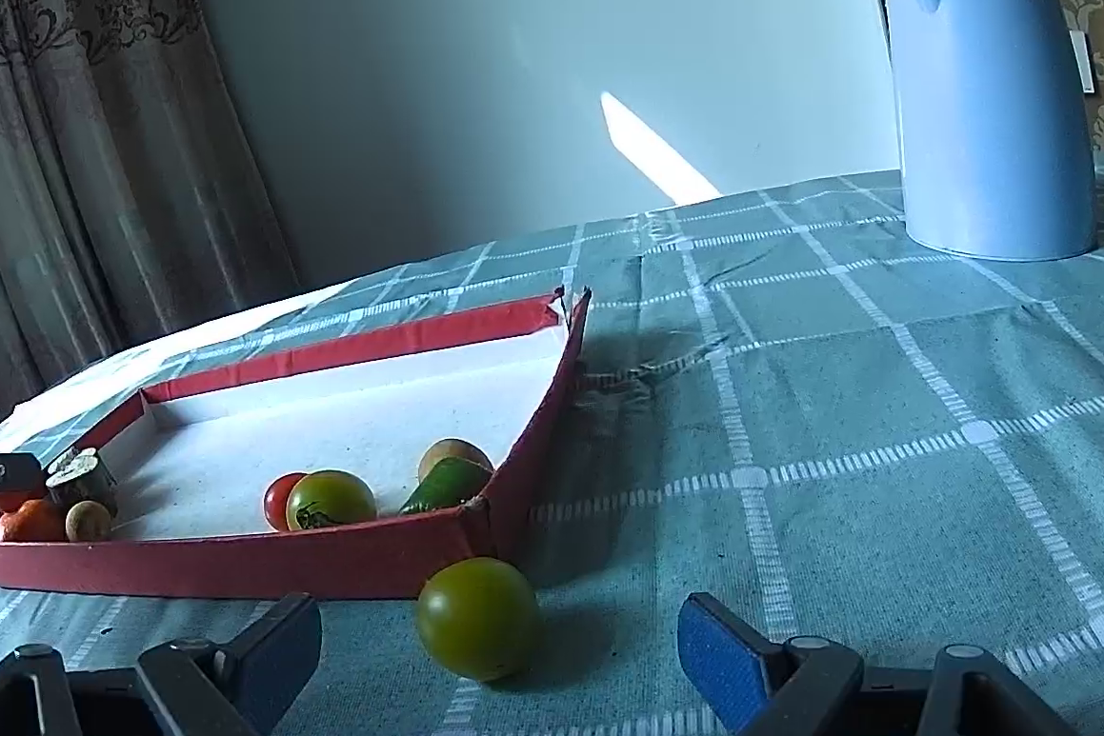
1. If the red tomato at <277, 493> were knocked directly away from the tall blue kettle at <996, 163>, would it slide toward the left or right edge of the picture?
left
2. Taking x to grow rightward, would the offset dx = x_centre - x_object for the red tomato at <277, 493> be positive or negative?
positive
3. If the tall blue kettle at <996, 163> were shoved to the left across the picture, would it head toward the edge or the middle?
the middle
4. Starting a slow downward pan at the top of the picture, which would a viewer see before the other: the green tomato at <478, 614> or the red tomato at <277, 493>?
the red tomato
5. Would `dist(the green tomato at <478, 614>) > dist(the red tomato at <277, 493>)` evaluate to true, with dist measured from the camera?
no
